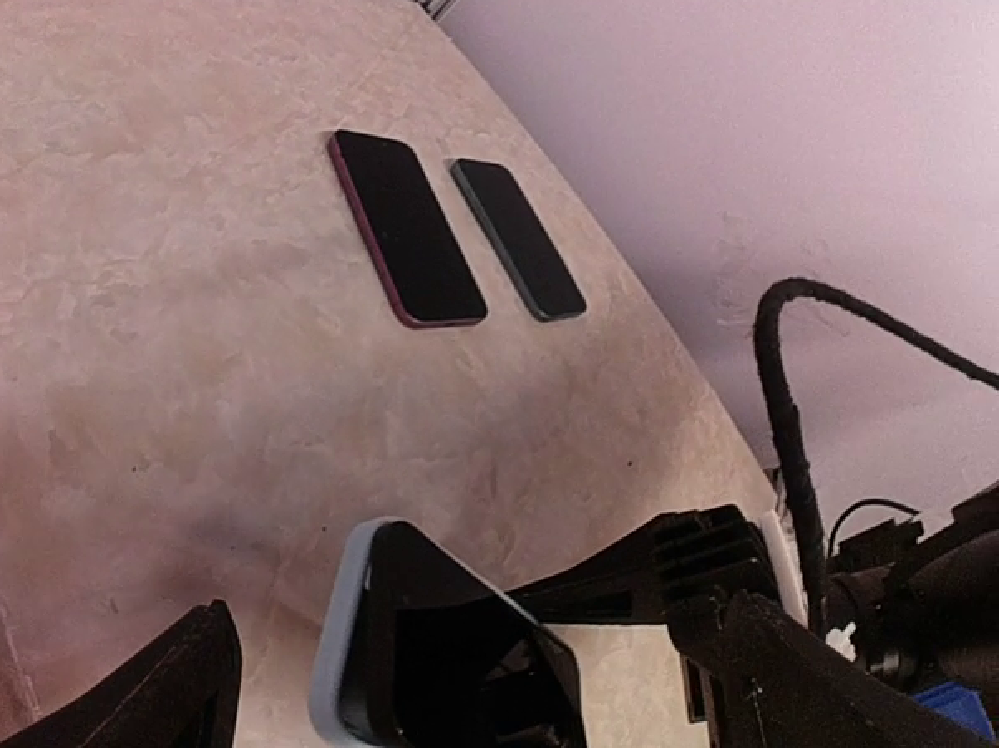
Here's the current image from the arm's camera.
[INFO] left or right from the gripper to the black phone near (528, 254): right
[INFO] approach-axis distance from the fingertips to the black phone near (528, 254) (centimetres): 36.5
